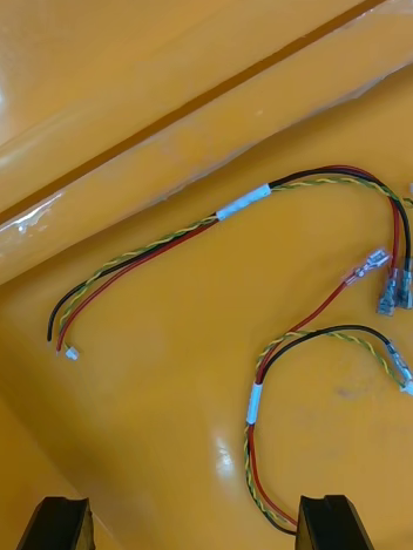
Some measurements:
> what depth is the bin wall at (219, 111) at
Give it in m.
0.120
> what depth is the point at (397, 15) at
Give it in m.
0.112
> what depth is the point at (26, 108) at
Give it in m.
0.183
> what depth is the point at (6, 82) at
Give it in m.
0.180
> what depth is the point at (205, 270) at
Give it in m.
0.203
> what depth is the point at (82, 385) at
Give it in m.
0.225
